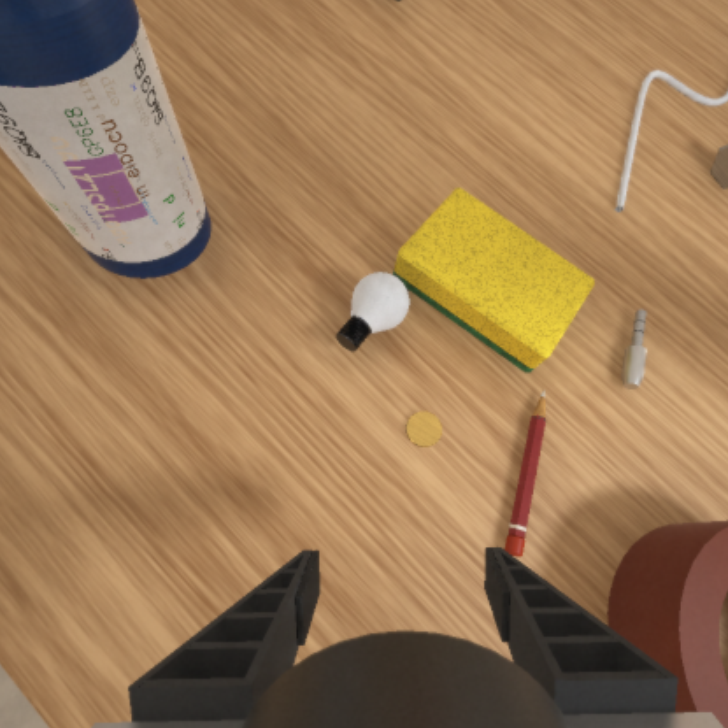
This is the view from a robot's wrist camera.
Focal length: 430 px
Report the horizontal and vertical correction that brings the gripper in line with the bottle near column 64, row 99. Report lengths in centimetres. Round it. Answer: Just 11 cm to the left and 15 cm up.
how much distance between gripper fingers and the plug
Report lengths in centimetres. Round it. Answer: 20 cm.
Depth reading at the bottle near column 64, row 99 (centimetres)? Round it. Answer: 15 cm from the camera.
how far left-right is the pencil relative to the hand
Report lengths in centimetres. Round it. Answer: Estimate: 7 cm to the right.
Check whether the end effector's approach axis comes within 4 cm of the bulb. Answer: No.
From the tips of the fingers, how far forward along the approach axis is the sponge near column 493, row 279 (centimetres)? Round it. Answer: Around 12 cm to go.
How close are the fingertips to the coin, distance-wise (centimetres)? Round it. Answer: I estimate 10 cm.
